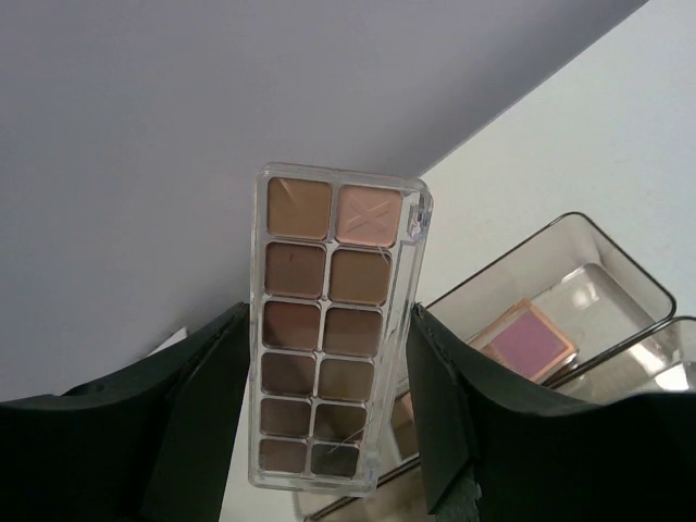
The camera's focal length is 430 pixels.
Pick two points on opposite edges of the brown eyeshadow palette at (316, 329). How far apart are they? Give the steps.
Actual size ≈ 5.0 cm
Endpoints: (252, 323), (405, 339)
Apparent size = √((405 - 252)² + (339 - 323)²) = 154 px
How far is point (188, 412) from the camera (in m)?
0.087
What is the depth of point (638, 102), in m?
0.309
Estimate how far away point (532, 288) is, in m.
0.277
